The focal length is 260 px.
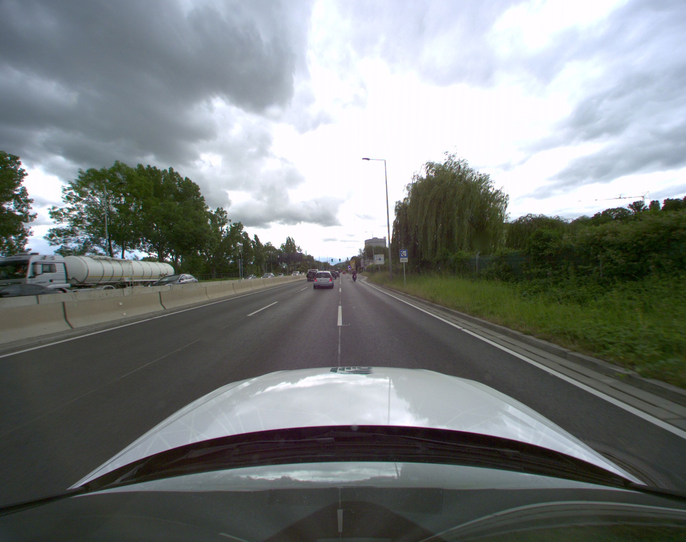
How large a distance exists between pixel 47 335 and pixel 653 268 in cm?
1424

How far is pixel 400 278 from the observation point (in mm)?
22261

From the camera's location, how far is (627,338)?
13.5 ft

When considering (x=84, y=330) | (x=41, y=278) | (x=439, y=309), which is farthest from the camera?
(x=41, y=278)

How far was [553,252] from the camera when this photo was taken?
31.9 ft

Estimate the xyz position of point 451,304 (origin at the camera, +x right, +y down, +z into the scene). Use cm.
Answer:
(382, 126, 943)

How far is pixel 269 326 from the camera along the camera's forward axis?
7304 mm

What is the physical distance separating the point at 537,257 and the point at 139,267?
1202 inches

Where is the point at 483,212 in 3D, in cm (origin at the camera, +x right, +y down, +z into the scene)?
(1334, -551, 2527)

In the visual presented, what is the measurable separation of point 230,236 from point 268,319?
199ft

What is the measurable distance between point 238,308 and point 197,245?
31.8 m

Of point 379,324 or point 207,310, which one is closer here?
point 379,324

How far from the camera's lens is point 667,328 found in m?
3.97

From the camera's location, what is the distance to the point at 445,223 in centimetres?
2254

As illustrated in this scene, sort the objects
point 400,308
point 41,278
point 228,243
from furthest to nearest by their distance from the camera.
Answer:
point 228,243 > point 41,278 > point 400,308

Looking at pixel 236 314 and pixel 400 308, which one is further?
pixel 400 308

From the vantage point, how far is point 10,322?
18.6 ft

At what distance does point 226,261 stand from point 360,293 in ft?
212

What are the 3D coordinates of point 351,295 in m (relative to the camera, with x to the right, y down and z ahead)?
(0.20, 1.62, 15.95)

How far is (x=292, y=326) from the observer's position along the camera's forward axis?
289 inches

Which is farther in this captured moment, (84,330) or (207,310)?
(207,310)

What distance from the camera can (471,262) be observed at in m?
16.7

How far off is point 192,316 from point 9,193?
28.7m
